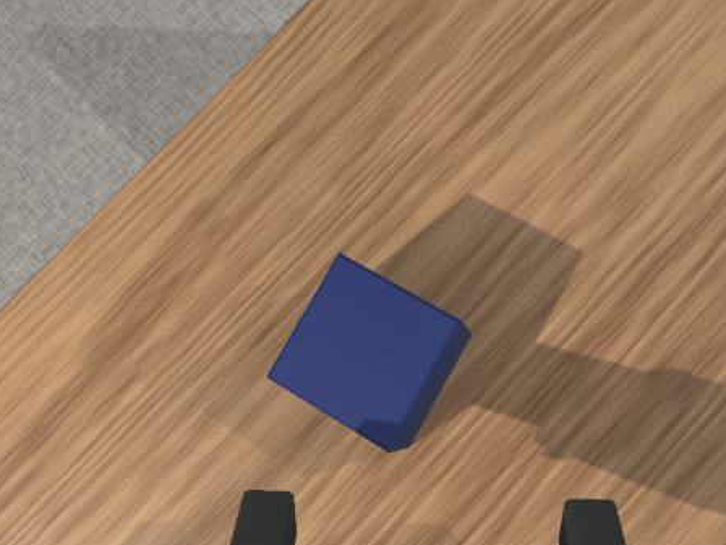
So how much further back is point (310,49) than the block @ (370,354), then? Give it in centimeters. Format: JSON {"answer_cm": 4.8}
So how much further back is point (551,261) than point (388,373), then? Give it in centimeters. Format: JSON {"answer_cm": 2.7}
So how much further back is point (38,177) than point (239,365), then? Give it in centimeters. Format: JSON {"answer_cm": 106.5}
So how far away from us is point (91,33) in this picture? Give it in centimeters. Format: JSON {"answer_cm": 129.8}
If I'm looking through this camera, how far away is point (209,62)? Give it in centimeters. Format: JSON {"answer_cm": 124.7}
